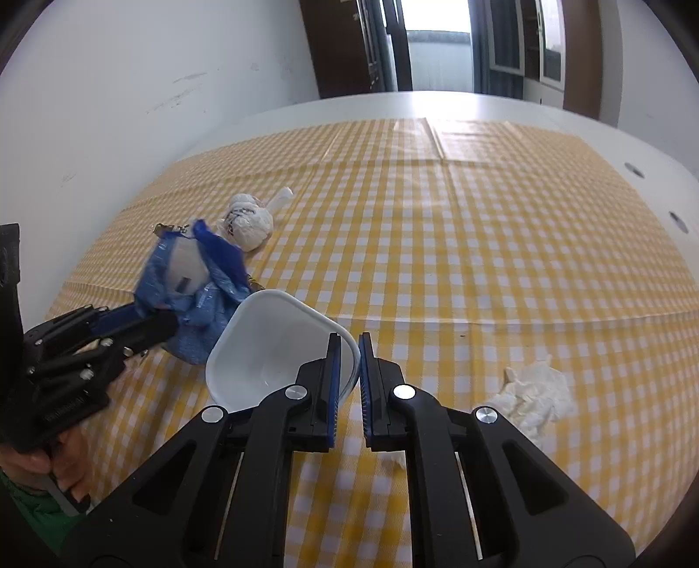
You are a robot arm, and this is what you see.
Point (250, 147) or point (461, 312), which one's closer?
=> Point (461, 312)
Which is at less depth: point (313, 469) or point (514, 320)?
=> Point (313, 469)
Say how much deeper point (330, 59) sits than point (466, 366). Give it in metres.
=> 1.485 m
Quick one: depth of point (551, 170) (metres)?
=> 0.315 m
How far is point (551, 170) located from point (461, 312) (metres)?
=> 0.339 m
